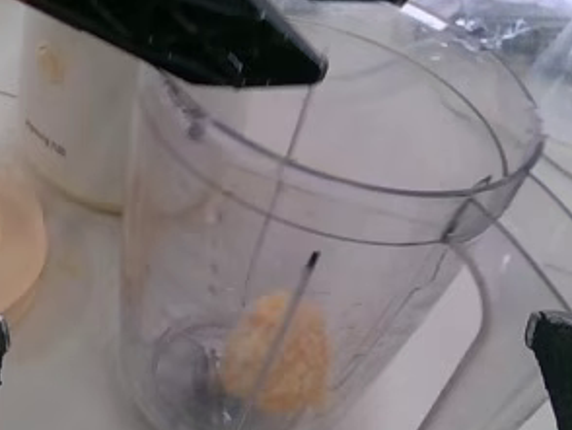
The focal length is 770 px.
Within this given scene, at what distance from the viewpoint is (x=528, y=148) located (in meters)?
0.219

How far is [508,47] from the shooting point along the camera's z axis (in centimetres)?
72.0

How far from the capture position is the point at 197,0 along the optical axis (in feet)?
0.556

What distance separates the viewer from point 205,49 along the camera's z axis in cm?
17.4

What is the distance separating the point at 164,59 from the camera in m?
0.182

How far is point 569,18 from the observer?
0.717 meters

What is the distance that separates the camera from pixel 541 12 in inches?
28.38

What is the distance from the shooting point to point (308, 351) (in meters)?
0.257

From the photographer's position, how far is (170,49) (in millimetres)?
179
